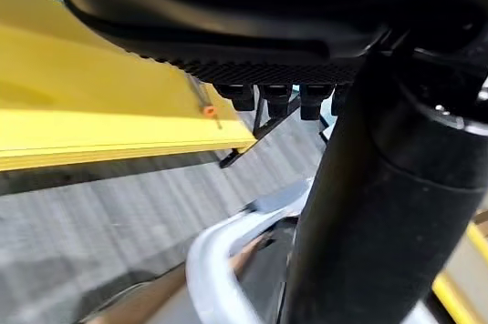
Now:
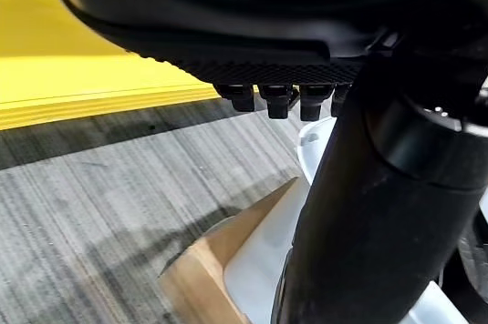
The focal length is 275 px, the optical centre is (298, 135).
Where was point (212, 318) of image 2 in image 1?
out of view
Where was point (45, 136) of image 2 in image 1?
out of view
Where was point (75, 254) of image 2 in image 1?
out of view
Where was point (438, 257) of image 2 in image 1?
on the gripper
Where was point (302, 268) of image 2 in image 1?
on the gripper
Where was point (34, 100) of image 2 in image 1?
out of view
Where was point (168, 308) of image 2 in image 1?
out of view
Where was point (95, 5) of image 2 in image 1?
on the gripper
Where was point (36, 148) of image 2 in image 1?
out of view
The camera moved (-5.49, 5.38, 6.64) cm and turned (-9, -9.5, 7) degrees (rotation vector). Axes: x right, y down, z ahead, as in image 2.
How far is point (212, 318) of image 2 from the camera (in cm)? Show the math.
Same point in image 1: out of view, so can't triangulate
Depth ≈ 40.8 cm
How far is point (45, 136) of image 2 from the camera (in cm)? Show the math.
Same point in image 1: out of view, so can't triangulate
Depth ≈ 49.4 cm
